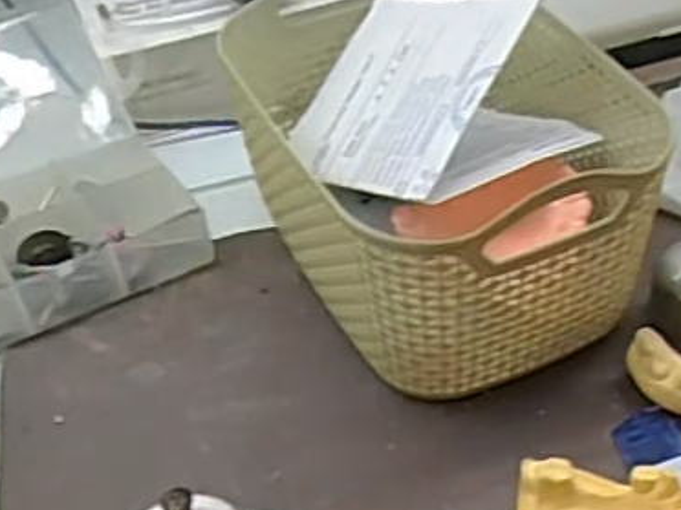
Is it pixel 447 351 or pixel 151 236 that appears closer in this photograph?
pixel 447 351

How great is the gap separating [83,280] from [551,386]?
0.598 ft

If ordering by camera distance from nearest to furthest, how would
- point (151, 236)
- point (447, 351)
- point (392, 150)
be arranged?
1. point (447, 351)
2. point (392, 150)
3. point (151, 236)

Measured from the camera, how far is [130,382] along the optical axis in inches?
15.41

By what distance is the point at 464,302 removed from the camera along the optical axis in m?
0.328

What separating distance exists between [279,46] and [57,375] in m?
0.154

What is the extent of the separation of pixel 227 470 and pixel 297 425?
30mm

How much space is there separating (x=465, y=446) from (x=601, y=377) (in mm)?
55

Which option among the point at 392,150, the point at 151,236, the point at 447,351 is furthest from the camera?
the point at 151,236

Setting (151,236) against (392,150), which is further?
(151,236)

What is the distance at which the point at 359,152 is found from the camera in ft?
1.306

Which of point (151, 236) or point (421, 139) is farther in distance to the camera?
point (151, 236)

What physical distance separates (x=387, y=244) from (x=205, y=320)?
0.388 feet

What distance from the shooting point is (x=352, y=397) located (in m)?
0.379

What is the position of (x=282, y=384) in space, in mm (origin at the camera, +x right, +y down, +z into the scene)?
(-21, 48, 386)

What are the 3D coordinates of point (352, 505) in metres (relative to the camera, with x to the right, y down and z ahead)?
(0.004, 0.082, 0.343)

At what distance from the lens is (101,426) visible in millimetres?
372

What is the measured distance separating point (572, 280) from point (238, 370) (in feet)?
0.420

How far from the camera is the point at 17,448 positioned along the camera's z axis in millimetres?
360

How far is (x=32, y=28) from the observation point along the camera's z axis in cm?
49.9

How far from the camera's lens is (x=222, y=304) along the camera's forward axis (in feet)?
1.372

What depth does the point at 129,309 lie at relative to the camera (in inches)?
16.56

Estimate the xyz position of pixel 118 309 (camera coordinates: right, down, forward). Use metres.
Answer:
(-0.086, 0.022, 0.421)
